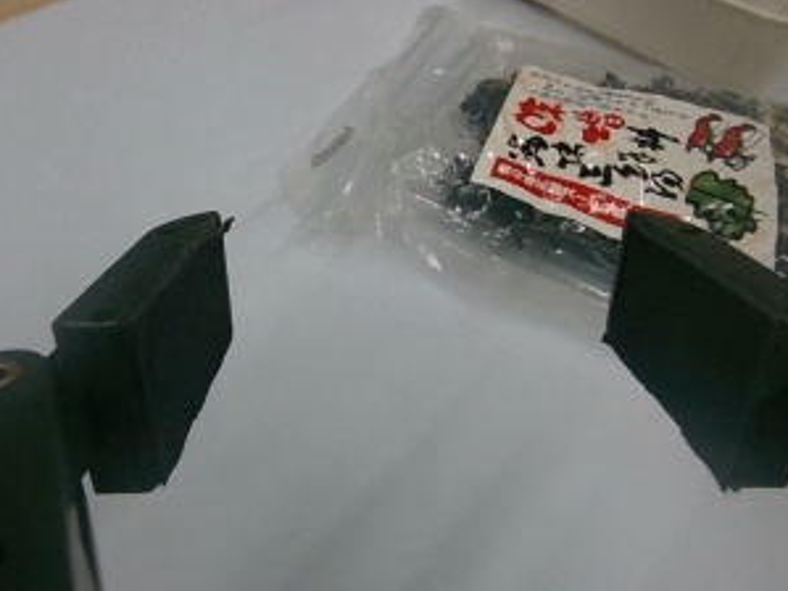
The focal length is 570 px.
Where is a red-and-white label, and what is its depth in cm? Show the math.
Pixel: (620, 156)
Opposite edges: (490, 133), (776, 198)
Size in pixels = √((776 − 490)² + (198 − 133)²) = 293 px
Physical size ≈ 12.0 cm
Depth = focal length × physical size ÷ size in pixels = 570 × 12.0 ÷ 293 = 23.3 cm
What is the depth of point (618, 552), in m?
0.176
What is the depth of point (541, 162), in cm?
24.9
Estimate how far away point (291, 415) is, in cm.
19.7
